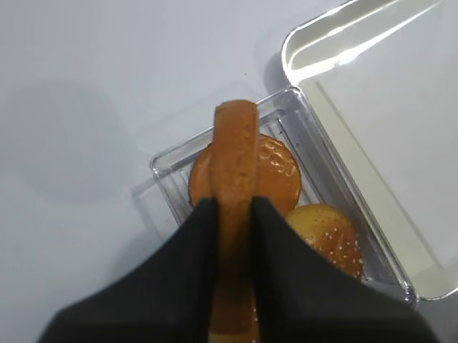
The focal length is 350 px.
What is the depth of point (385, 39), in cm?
33.2
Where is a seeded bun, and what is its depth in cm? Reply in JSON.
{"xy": [322, 225], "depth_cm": 26.0}
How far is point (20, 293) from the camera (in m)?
0.307
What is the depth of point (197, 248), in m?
0.084
